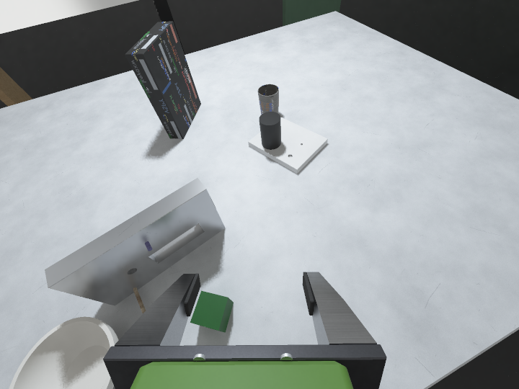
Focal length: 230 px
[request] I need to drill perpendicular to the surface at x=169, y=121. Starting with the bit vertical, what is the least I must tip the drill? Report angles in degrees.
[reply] ~90 degrees.
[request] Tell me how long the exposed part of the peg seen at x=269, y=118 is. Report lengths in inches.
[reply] ~2.0 inches.
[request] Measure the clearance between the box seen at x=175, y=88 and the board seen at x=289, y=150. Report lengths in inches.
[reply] ~5.2 inches.
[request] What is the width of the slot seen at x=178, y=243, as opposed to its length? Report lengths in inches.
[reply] ~0.9 inches.
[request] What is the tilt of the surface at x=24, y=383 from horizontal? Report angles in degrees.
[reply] ~76 degrees.
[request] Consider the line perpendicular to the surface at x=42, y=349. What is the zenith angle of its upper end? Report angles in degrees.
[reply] ~80 degrees.
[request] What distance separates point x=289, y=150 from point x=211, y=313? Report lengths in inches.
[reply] ~10.5 inches.
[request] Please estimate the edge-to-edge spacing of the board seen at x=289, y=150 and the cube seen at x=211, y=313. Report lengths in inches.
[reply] ~8.2 inches.
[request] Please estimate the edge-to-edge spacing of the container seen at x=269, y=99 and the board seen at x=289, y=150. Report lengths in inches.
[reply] ~0.3 inches.
